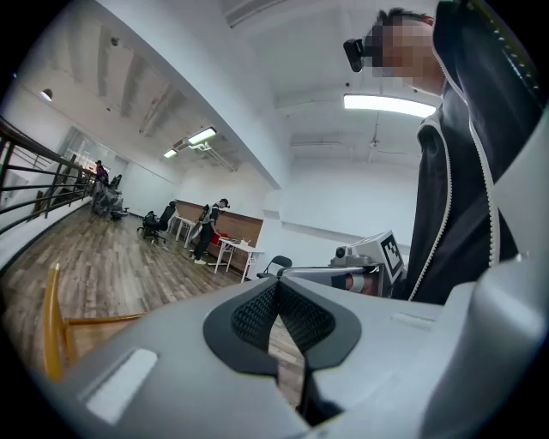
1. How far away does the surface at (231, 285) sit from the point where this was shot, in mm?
2146
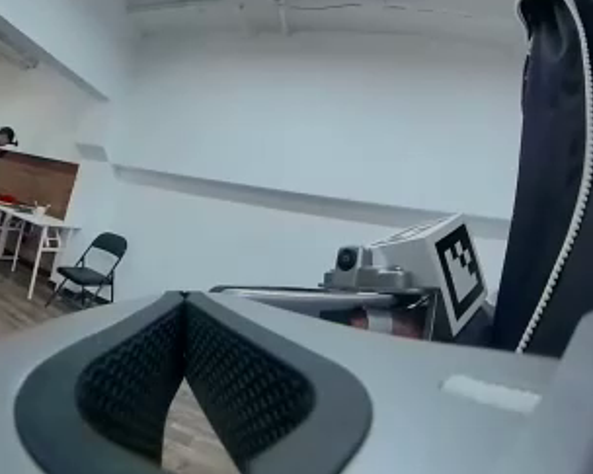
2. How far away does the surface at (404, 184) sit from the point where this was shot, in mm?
2561
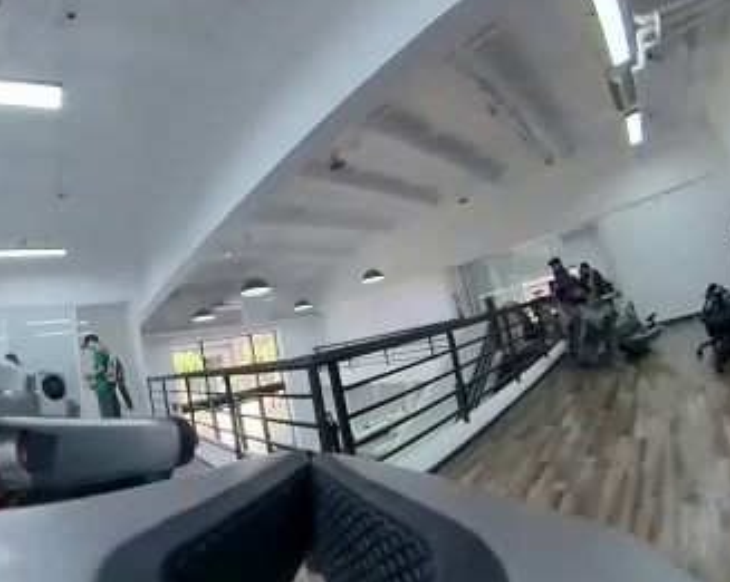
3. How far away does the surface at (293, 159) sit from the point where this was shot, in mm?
1860
